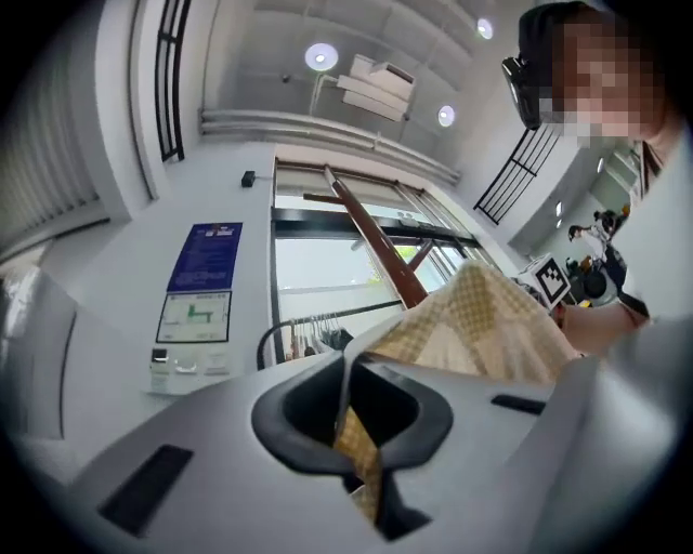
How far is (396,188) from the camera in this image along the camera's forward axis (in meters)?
3.331

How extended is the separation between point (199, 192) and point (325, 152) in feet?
7.723

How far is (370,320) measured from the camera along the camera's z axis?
1.109m

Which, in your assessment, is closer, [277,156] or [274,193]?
[274,193]

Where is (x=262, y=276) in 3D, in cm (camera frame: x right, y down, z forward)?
(-36.2, 2.6, 68.0)

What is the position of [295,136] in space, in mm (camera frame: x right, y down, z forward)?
(-854, -2344, 2309)

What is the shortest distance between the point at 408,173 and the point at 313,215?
303.6 centimetres

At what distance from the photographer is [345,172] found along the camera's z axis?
2.979m

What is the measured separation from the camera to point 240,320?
53.2 cm

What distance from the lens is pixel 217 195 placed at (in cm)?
94.4

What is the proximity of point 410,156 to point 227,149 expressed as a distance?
3.628 metres

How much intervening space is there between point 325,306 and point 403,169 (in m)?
3.601

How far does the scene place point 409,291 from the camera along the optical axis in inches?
7.87

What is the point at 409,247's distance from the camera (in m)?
1.840

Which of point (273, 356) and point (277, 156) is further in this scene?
point (277, 156)

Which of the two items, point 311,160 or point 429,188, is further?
point 429,188

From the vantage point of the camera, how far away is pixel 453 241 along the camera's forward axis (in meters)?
2.261
